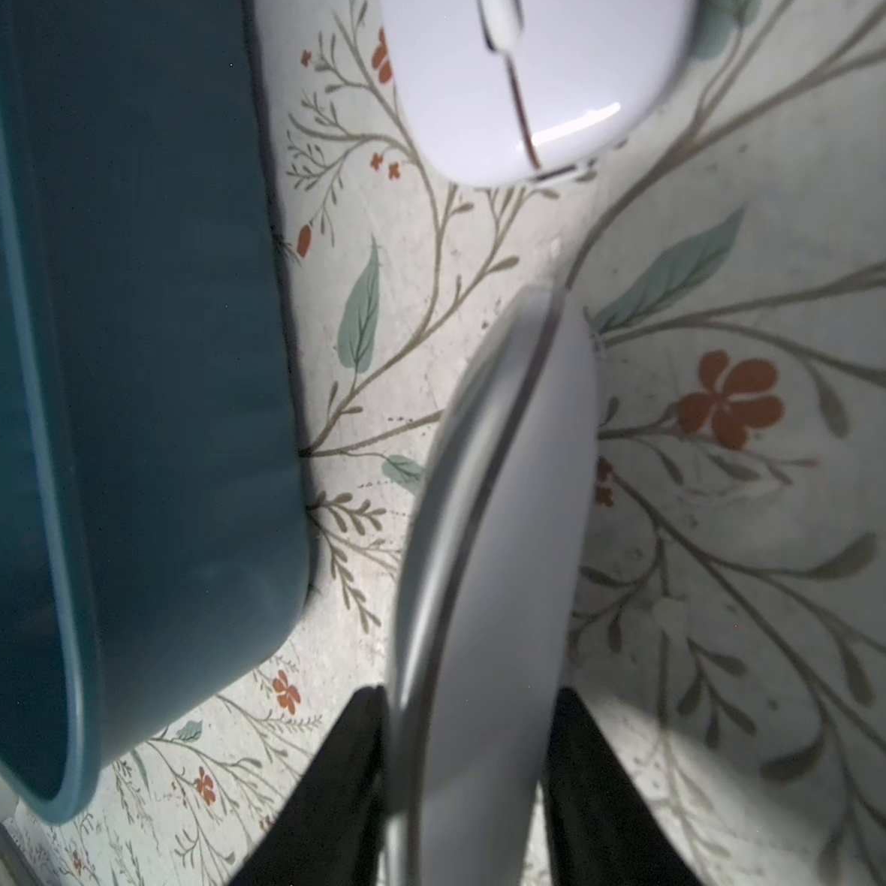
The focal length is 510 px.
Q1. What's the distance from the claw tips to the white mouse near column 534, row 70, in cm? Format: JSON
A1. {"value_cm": 10.5}

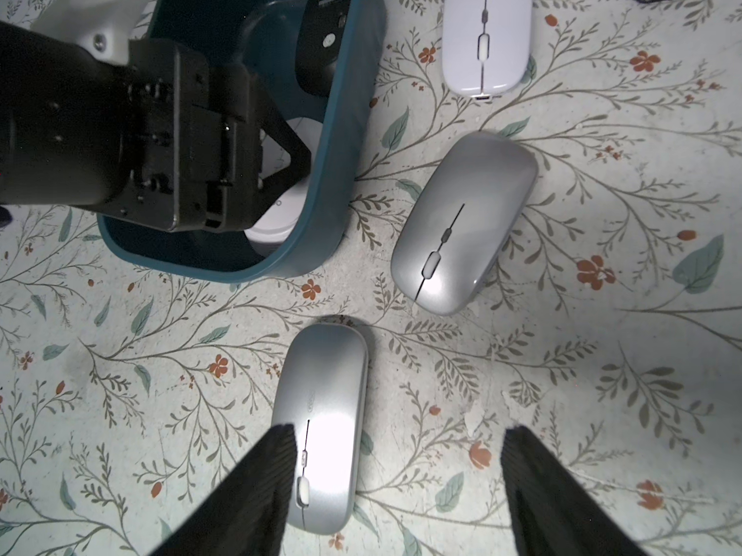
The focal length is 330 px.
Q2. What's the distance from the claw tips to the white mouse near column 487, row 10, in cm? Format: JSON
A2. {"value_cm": 23.7}

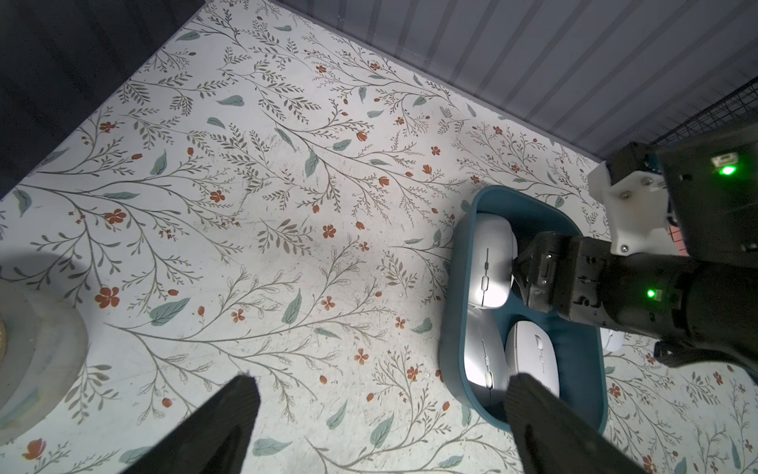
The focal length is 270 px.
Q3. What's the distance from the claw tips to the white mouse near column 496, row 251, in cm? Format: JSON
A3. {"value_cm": 27.5}

